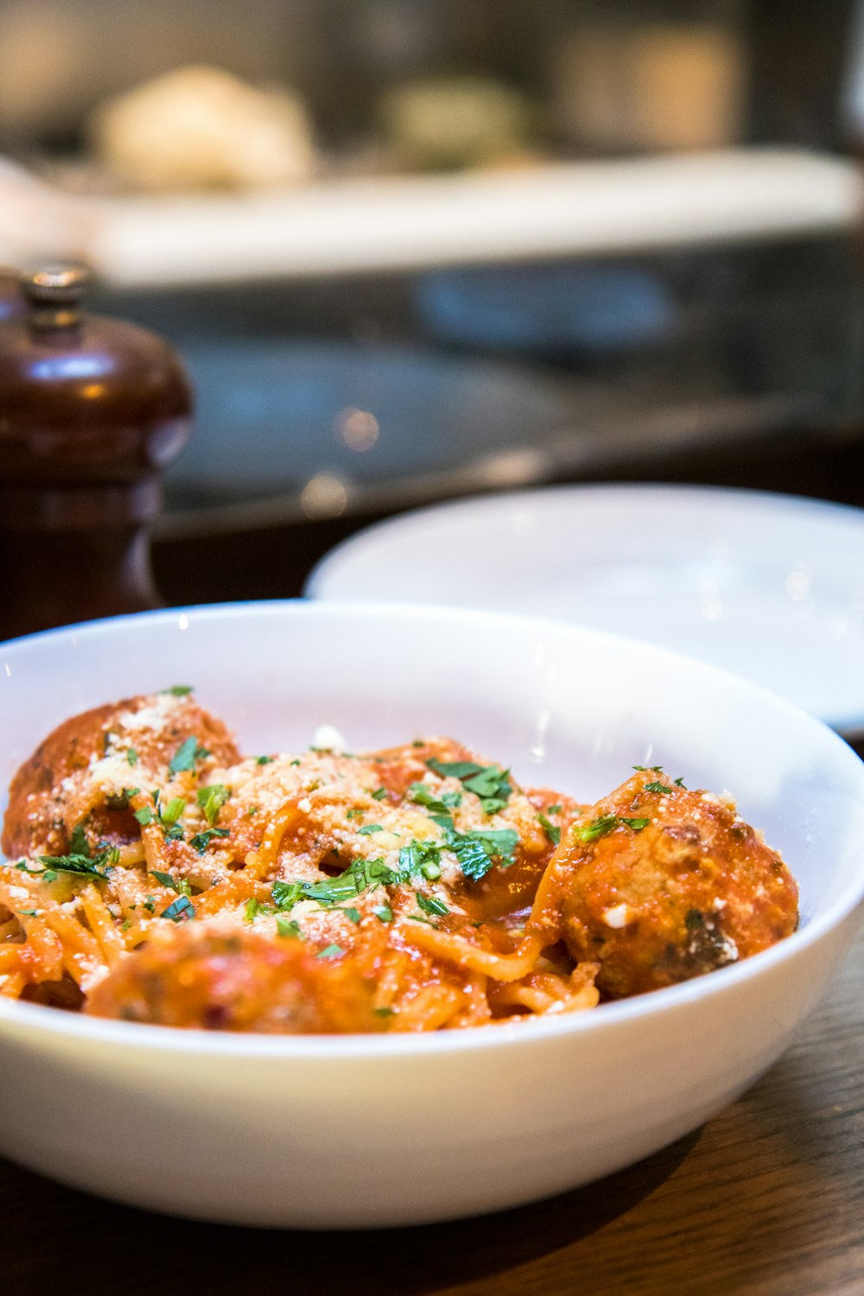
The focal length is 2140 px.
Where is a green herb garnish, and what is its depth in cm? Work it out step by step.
Location: (83, 863)
Opposite edges: (41, 863), (116, 862)
Size in pixels = sqrt((116 - 41)^2 + (863 - 862)^2) = 75 px
Actual size: about 1.5 cm
Depth = focal length * actual size / size in pixels = 2140 * 1.5 / 75 = 42.8 cm
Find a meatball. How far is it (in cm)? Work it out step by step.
Location: (235, 984)
Opposite edges: (100, 981), (372, 994)
Size in pixels = sqrt((372 - 100)^2 + (994 - 981)^2) = 272 px
Actual size: about 4.3 cm
Depth = focal length * actual size / size in pixels = 2140 * 4.3 / 272 = 33.8 cm
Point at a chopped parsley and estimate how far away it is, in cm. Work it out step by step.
Location: (478, 780)
Opposite edges: (430, 759), (509, 795)
Size in pixels = sqrt((509 - 430)^2 + (795 - 759)^2) = 87 px
Actual size: about 1.8 cm
Depth = focal length * actual size / size in pixels = 2140 * 1.8 / 87 = 44.3 cm
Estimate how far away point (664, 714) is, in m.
0.48
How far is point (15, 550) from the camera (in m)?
0.53
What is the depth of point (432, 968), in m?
0.38
